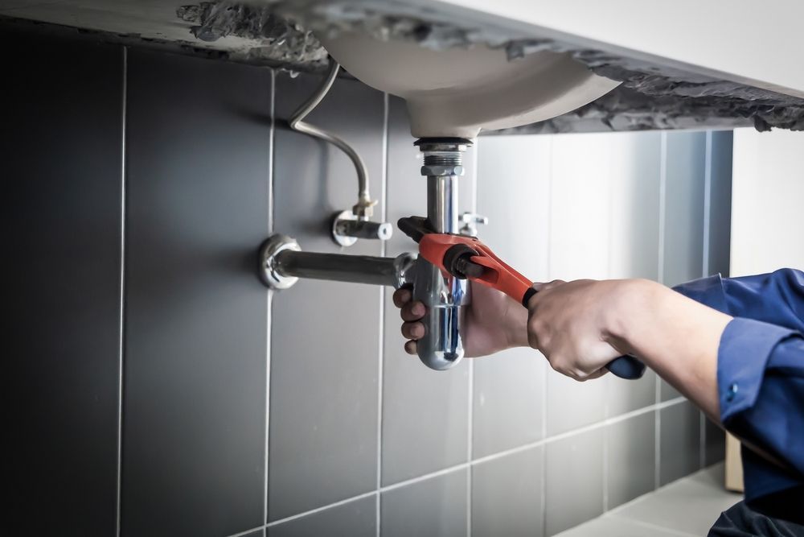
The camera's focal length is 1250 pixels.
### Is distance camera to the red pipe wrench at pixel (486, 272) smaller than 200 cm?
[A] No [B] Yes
B

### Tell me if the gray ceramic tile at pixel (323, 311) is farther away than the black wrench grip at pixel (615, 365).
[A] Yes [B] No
A

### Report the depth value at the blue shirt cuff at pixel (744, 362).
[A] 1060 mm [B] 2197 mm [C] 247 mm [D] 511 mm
A

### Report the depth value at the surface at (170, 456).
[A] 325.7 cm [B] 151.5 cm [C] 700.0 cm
B

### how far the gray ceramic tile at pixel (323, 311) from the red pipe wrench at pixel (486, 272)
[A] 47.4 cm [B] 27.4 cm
A

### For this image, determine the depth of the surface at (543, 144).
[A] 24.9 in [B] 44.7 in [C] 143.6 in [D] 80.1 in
D

